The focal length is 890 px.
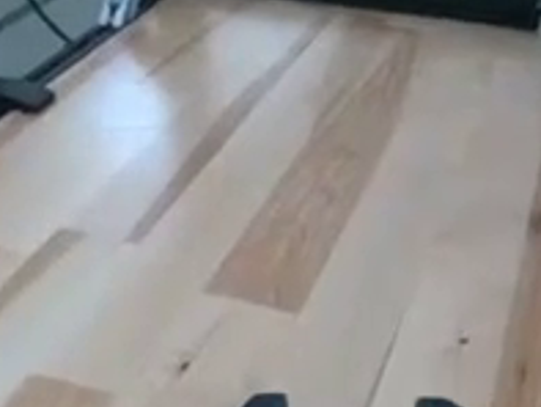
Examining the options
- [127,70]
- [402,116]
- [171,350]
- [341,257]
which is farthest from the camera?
[127,70]

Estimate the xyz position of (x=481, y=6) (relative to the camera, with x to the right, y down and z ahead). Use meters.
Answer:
(0.164, -0.151, 0.708)

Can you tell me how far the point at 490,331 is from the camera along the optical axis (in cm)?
37.4

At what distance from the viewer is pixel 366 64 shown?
62.7 centimetres

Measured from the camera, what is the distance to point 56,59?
2.041ft

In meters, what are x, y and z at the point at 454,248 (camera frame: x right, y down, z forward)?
(0.088, 0.022, 0.429)

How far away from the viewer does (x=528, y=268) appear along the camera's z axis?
41.6cm

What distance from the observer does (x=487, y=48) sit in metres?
0.661

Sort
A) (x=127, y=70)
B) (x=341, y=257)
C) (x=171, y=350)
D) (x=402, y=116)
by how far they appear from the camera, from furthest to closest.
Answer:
(x=127, y=70) > (x=402, y=116) > (x=341, y=257) > (x=171, y=350)

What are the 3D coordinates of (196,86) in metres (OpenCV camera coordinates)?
(-0.048, -0.075, 0.589)

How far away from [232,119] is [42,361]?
0.775 feet

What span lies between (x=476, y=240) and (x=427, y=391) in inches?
4.61

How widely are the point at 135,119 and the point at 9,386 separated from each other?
24.0 centimetres

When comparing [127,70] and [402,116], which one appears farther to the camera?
[127,70]

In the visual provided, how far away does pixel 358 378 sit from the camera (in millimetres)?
348

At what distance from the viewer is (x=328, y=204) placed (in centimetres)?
46.3

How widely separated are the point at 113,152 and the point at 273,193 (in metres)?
0.100

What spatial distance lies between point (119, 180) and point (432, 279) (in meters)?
0.178

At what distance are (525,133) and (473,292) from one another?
0.573 feet

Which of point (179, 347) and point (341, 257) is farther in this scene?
point (341, 257)

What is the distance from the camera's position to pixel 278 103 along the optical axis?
1.872 ft

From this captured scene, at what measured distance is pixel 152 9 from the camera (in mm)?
723
